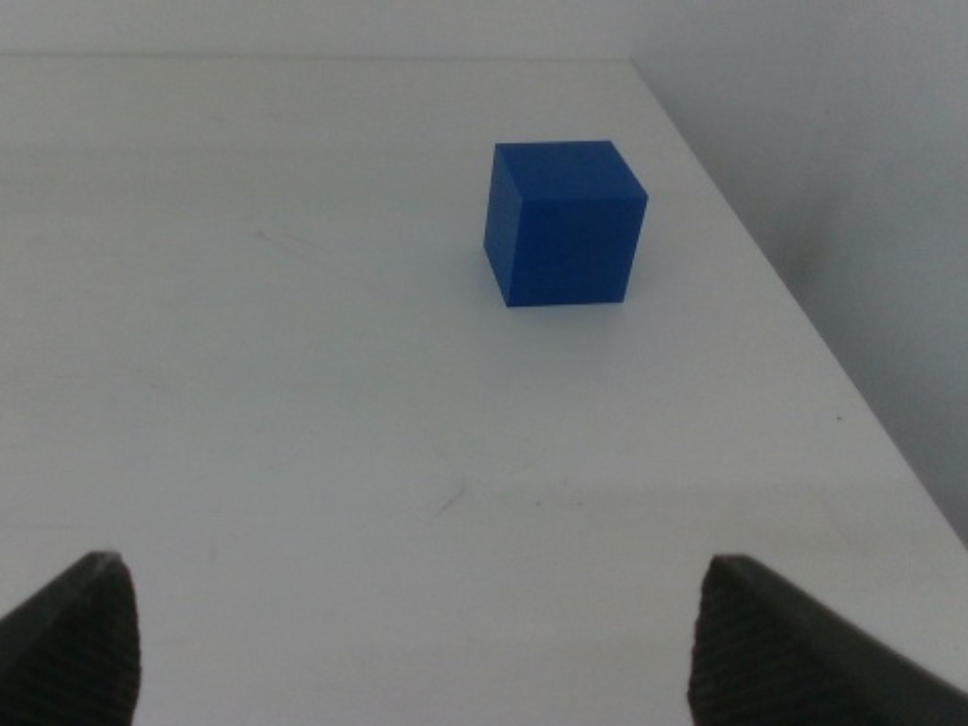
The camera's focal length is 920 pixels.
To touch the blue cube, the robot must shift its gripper 6.8 cm right, 0.7 cm up and 25.6 cm forward.
